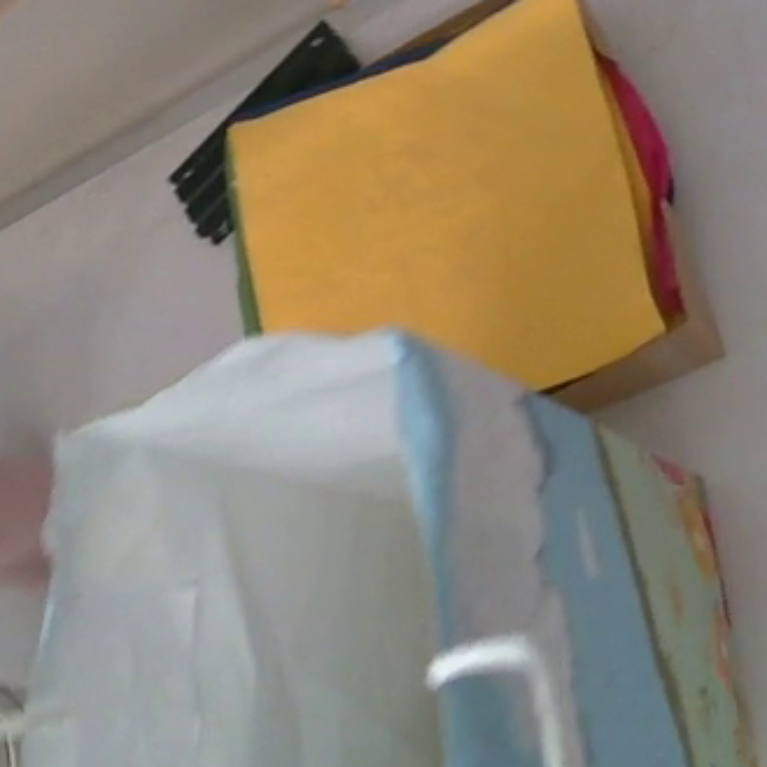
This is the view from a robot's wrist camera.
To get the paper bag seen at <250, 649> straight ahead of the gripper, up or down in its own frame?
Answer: Down.
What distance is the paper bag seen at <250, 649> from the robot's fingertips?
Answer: ~21.4 cm.
